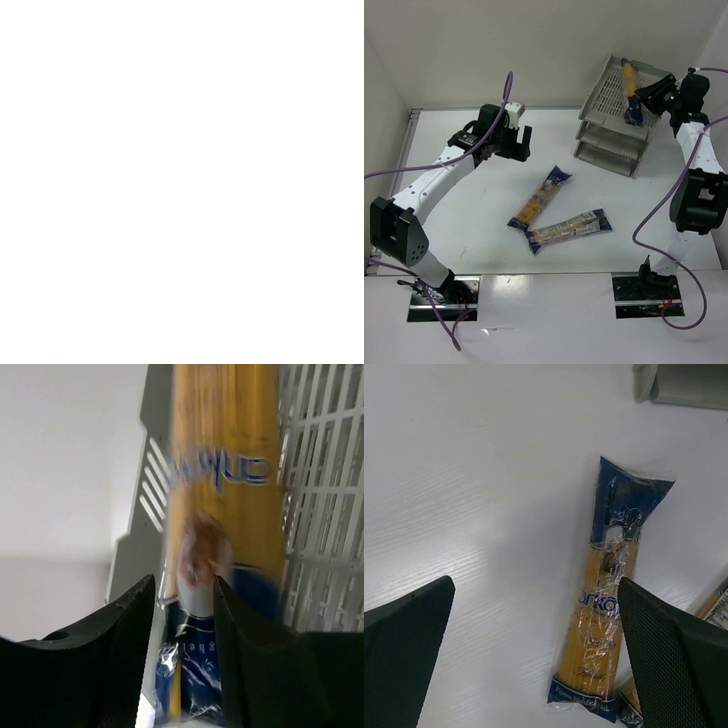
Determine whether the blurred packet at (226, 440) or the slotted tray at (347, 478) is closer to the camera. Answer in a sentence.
In the comparison between the blurred packet at (226, 440) and the slotted tray at (347, 478), the closer to the camera is the slotted tray.
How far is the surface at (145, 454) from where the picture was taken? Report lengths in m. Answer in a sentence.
The camera sees the surface at (145, 454) at a depth of 0.271 m.
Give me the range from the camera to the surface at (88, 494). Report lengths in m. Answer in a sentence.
From the viewpoint of this photo, the surface at (88, 494) is 0.667 m away.
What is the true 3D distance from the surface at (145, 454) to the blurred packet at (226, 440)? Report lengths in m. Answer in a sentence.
The distance from the surface at (145, 454) to the blurred packet at (226, 440) is 0.111 m.
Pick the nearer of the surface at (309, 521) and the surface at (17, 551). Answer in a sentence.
In the comparison between the surface at (309, 521) and the surface at (17, 551), the closer to the camera is the surface at (309, 521).
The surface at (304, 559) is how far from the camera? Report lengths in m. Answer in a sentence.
Measured from the camera, the surface at (304, 559) is 0.158 m away.
